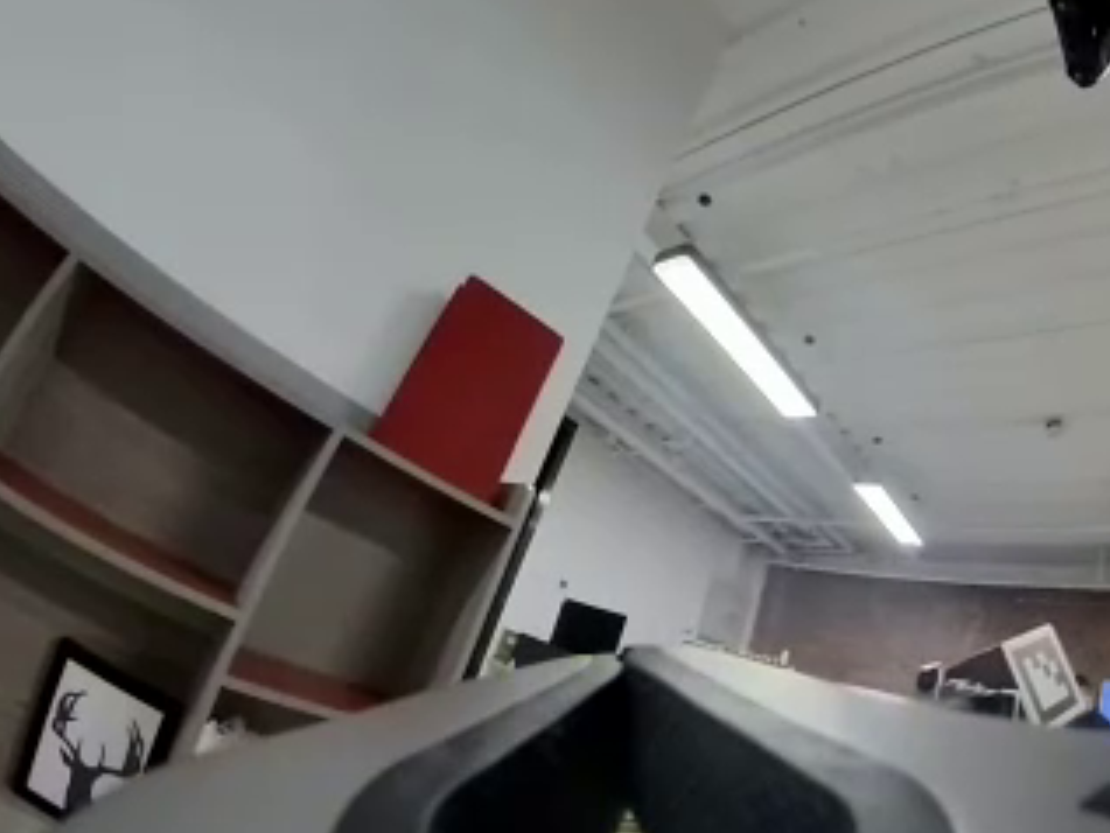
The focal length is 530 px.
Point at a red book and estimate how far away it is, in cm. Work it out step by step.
Location: (467, 400)
Endpoints: (429, 472), (519, 309)
Size in pixels = sqrt((519 - 429)^2 + (472 - 309)^2) = 186 px
Actual size: about 25.1 cm
Distance = focal length * actual size / size in pixels = 530 * 25.1 / 186 = 71.5 cm
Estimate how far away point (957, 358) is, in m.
2.343
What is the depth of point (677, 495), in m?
5.166
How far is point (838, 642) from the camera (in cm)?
492.8
